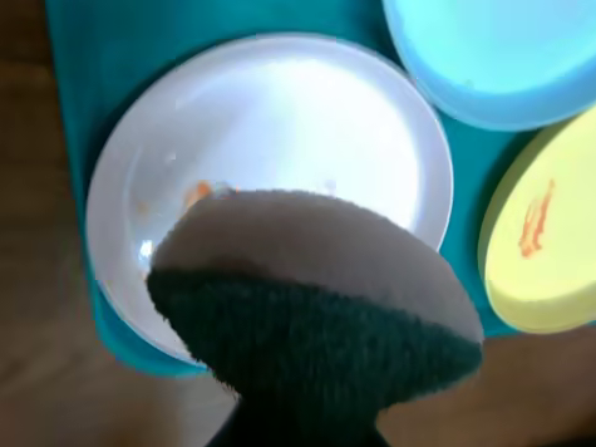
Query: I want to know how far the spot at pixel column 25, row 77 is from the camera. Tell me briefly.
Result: I'd estimate 16.7 cm.
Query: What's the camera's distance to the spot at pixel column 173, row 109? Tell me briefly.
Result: Its depth is about 18.2 cm.
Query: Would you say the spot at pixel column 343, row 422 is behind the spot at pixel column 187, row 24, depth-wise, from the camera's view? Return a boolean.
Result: false
